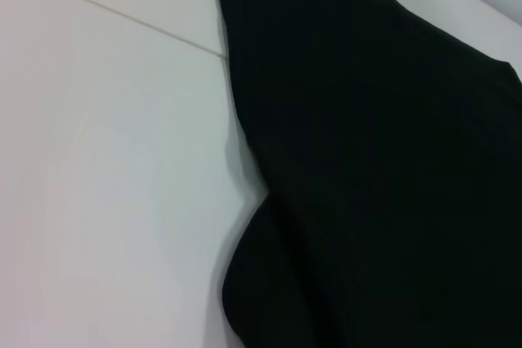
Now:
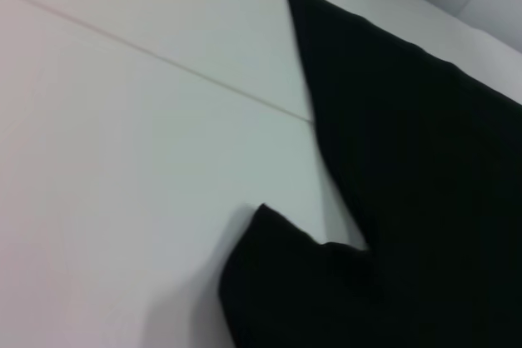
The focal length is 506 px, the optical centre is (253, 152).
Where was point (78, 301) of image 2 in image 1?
out of view
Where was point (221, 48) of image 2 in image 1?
out of view
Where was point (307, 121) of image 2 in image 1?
[220, 55]
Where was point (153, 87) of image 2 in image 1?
[18, 12]
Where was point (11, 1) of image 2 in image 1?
out of view
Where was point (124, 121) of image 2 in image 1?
out of view
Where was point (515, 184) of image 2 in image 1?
[452, 125]
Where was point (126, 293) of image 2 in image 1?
out of view
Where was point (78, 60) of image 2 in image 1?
out of view
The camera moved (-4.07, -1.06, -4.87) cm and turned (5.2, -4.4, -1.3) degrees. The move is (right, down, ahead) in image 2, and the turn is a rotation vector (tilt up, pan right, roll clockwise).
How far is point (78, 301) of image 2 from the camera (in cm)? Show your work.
Match in image 1: out of view, so can't triangulate
Depth: about 23.0 cm
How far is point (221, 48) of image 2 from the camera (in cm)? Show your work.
Match in image 1: out of view, so can't triangulate
Depth: about 45.1 cm
